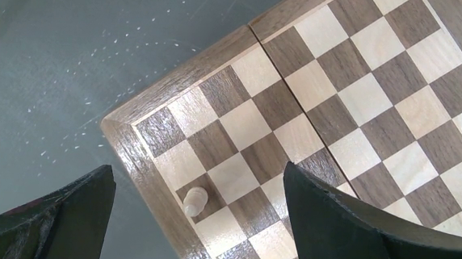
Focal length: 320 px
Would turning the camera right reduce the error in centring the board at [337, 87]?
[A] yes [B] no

A

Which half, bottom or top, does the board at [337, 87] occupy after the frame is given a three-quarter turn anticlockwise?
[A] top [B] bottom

B

